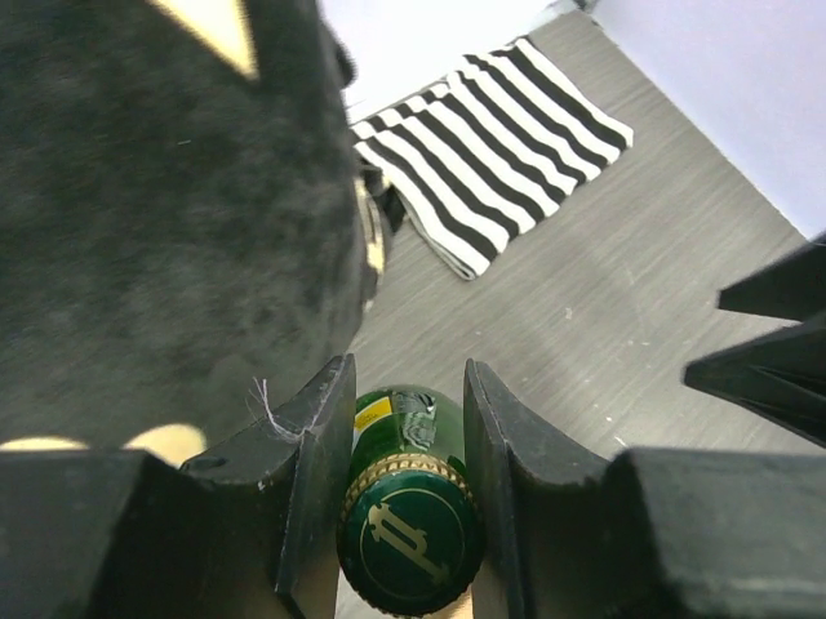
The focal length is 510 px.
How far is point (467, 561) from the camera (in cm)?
9.5
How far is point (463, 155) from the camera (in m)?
0.557
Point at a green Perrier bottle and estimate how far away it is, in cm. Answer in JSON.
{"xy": [411, 538], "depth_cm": 9.4}
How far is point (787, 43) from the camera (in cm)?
57.3
